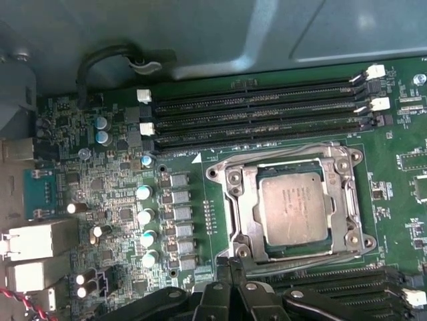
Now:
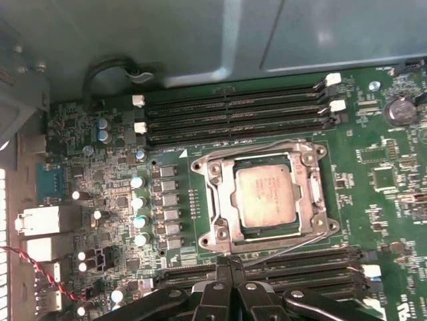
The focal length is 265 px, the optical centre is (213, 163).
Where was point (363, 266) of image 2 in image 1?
[405, 291]
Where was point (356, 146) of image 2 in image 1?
[397, 150]
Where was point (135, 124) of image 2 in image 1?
[141, 125]
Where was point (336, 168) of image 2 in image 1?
[373, 177]
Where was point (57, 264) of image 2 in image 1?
[52, 290]
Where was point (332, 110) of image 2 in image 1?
[374, 109]
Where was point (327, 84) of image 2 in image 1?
[369, 78]
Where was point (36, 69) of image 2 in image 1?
[16, 57]
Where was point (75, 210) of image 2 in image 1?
[70, 226]
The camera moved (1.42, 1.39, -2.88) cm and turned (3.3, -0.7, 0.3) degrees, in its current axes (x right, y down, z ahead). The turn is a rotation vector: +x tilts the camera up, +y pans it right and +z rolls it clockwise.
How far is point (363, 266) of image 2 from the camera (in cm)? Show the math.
In image 1: (405, 291)
Lens distortion: small
With the camera's turn undone = (405, 291) rotated by (-3.3, 0.7, -0.3) degrees = (417, 311)
Shift in x = 417 - 363 = 54 px
Pixels from centre = 417 - 213 = 204 px
Depth = (focal length · move right - pixels from centre · move ahead) / shift = (265 · 1.42 - 204 · (-2.88)) / 54 = (376.3 - (-587.52)) / 54 = 963.82 / 54 = 17.8 cm
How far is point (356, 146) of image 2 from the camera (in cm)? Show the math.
In image 1: (397, 150)
Lens distortion: small
With the camera's turn undone = (397, 150) rotated by (-3.3, 0.7, -0.3) degrees = (402, 164)
Shift in x = 402 - 356 = 46 px
Pixels from centre = 402 - 213 = 189 px
Depth = (focal length · move right - pixels from centre · move ahead) / shift = (265 · 1.42 - 189 · (-2.88)) / 46 = (376.3 - (-544.32)) / 46 = 920.62 / 46 = 20.0 cm
